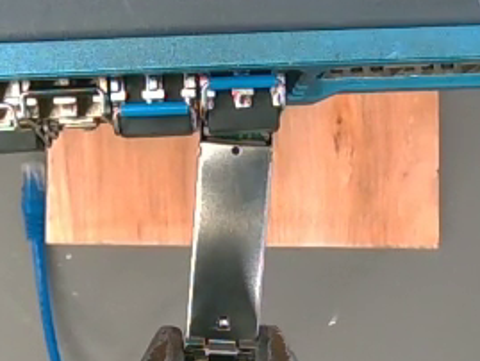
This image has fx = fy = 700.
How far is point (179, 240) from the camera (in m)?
0.393
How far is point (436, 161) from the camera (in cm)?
40.4
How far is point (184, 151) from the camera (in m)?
0.393
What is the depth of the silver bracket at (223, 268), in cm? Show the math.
Physical span ~ 1.4 cm
Endpoints: (190, 266), (262, 271)
Span in the image = sqrt((262 - 190)**2 + (271 - 266)**2) = 72 px
Distance = focal length * physical span / span in the image = 700 * 1.4 / 72 = 13.6 cm
